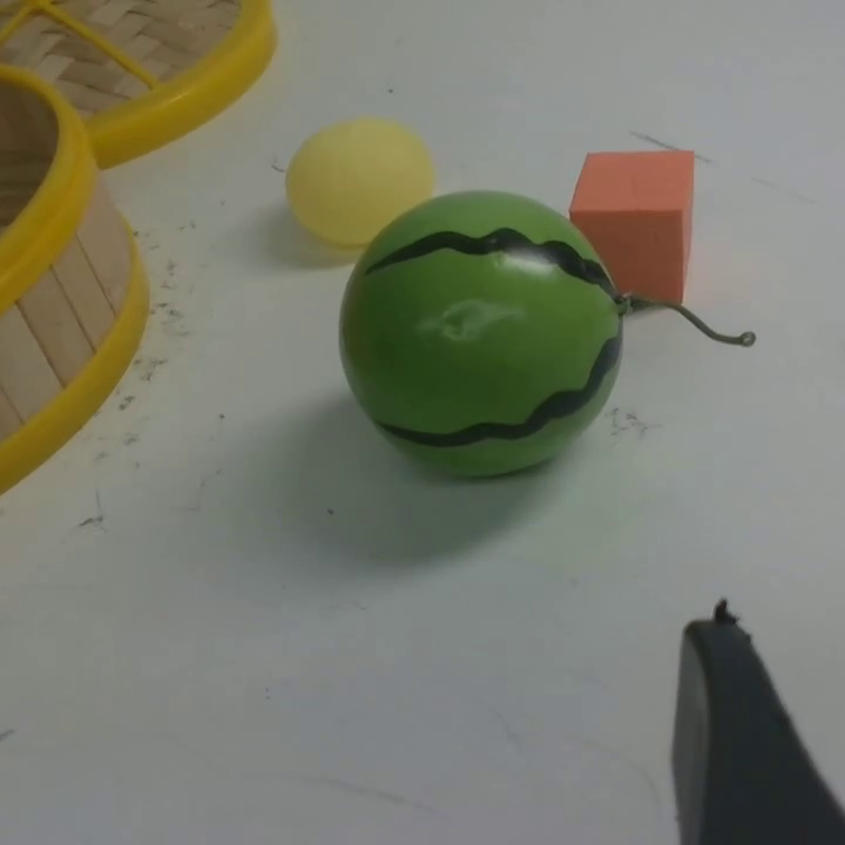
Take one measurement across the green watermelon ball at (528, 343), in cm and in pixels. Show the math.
Real size ≈ 7.0 cm
Edges: (448, 473), (591, 244)
Size in the image = √((591 − 448)² + (473 − 244)²) = 270 px
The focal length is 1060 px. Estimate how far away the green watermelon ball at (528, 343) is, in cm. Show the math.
Depth = focal length × real size ÷ size in the image = 1060 × 7.0 ÷ 270 = 27.5 cm
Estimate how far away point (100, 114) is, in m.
0.475
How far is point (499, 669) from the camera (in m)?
0.258
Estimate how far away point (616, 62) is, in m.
0.471
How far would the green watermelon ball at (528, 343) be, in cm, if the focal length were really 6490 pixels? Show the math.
Depth = focal length × real size ÷ size in the image = 6490 × 7.0 ÷ 270 = 168.3 cm
